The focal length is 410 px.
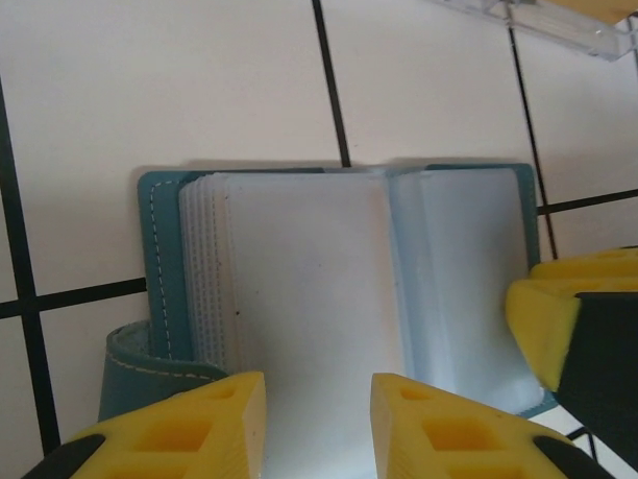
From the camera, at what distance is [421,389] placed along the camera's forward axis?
0.265 ft

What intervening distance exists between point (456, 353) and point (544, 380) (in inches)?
1.10

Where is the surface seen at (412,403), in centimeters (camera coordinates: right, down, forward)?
(1.7, 3.0, 7.5)

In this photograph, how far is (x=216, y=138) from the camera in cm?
12.7

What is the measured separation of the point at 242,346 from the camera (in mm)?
112

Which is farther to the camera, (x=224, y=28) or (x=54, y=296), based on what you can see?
(x=224, y=28)

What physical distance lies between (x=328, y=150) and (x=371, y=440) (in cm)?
9.5

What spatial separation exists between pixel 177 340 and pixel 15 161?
6.3 cm

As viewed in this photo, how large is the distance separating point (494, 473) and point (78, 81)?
0.430 feet

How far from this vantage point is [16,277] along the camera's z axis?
102mm

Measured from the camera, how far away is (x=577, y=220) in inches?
7.74

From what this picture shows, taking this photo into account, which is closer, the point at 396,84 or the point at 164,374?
the point at 164,374

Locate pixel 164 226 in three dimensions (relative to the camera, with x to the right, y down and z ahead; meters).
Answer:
(-0.043, -0.004, 0.115)

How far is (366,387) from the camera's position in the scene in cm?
12.8

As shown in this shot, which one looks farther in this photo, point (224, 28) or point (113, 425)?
point (224, 28)

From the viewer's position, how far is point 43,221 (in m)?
0.106

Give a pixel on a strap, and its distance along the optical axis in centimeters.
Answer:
(138, 364), 8.8 centimeters

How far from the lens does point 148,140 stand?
11.9 centimetres
